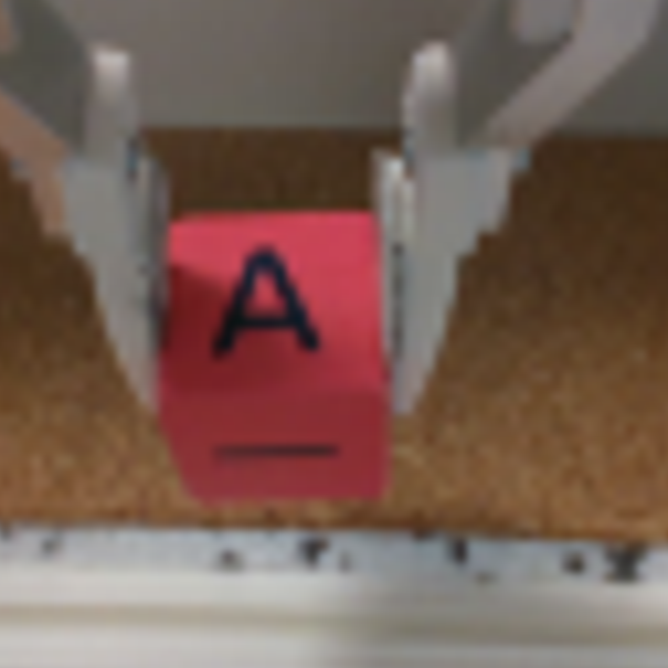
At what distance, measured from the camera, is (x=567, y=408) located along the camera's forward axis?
26.2 cm

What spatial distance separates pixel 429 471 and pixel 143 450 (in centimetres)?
6.3

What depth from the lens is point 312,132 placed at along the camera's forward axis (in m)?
0.465

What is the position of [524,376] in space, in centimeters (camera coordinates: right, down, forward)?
(4.7, 1.0, 27.6)

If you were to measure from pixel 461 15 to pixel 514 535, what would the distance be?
0.285 meters

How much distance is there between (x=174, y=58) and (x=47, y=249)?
14.4cm

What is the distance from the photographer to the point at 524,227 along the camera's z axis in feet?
1.203

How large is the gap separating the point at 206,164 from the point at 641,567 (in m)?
0.255

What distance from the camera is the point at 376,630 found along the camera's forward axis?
8.37 inches

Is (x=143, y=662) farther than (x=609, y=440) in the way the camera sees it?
No

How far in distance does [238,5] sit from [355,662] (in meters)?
0.313

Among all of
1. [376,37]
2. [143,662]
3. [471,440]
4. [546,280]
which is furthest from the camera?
[376,37]

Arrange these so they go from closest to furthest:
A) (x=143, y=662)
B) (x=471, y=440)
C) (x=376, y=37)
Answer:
(x=143, y=662)
(x=471, y=440)
(x=376, y=37)

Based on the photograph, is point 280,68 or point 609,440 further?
point 280,68

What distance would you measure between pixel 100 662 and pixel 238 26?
0.309 meters

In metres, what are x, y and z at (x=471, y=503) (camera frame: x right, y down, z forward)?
(0.028, 0.035, 0.229)

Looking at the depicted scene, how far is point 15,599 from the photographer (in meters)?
0.218

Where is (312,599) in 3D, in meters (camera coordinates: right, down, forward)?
(-0.004, 0.052, 0.220)

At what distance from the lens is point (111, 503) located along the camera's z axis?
0.749 feet

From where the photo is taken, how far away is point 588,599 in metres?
0.219

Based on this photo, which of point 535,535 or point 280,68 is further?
point 280,68

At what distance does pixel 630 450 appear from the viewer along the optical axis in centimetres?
24.6

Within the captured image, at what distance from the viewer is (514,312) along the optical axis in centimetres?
30.9
